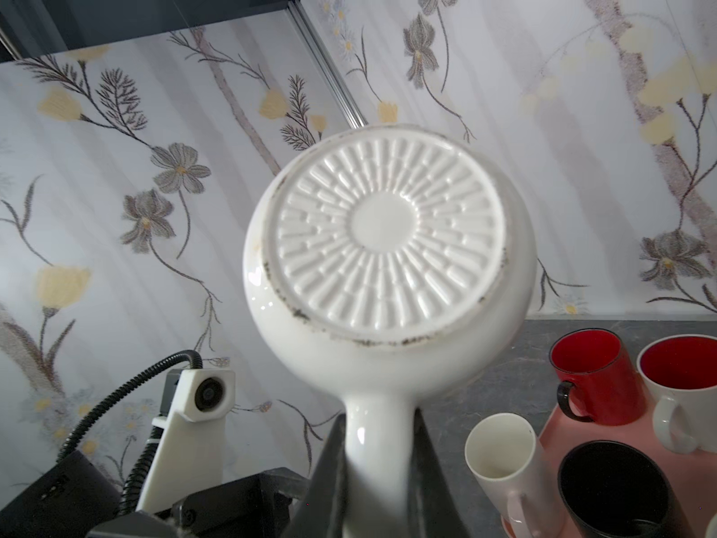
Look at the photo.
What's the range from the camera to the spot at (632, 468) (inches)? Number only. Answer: 10.4
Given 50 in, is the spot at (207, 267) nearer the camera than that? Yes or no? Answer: Yes
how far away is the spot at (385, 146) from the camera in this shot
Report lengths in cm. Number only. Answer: 9.7
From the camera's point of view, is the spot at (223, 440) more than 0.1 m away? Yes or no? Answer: Yes
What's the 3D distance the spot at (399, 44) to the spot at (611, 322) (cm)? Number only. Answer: 67.1
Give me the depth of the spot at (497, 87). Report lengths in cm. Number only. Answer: 53.8
